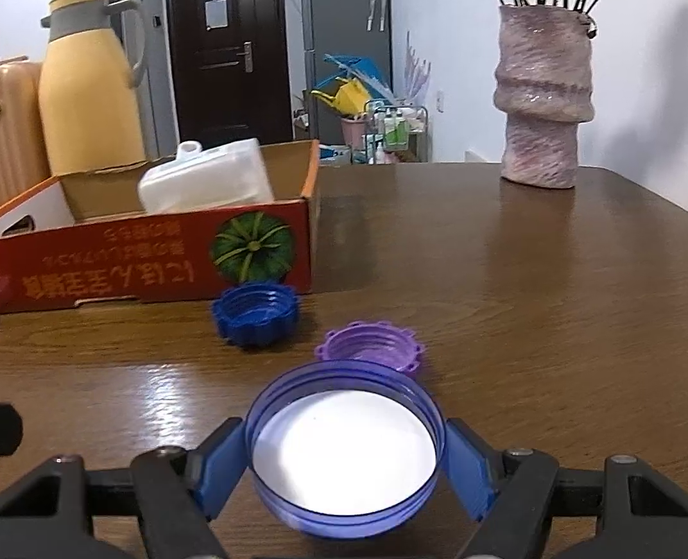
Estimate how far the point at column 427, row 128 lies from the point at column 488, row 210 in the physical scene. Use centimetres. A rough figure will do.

171 cm

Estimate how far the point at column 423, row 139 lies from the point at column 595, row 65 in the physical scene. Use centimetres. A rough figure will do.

142 cm

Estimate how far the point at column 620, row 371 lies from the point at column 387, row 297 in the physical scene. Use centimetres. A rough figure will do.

16 cm

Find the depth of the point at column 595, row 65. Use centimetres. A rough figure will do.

71 cm

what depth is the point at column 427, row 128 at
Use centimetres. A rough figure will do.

209 cm

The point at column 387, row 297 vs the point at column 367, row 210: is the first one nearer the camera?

Yes

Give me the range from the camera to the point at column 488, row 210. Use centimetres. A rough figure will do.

50 cm

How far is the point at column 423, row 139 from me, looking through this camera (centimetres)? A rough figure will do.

210 cm

